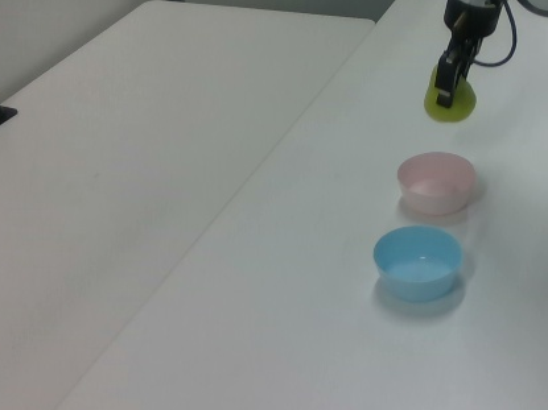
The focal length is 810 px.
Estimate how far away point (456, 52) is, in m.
1.104
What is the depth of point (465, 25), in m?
1.082
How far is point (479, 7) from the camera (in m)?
1.070
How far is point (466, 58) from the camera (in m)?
1.130
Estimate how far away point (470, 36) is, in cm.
109.2
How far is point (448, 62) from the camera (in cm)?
109.6
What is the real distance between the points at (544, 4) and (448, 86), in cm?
23.6
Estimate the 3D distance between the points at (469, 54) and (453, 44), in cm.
3.3
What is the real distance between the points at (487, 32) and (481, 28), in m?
0.015
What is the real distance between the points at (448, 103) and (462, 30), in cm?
12.9
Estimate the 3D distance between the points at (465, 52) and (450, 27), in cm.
4.3
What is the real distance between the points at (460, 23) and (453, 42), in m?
0.032
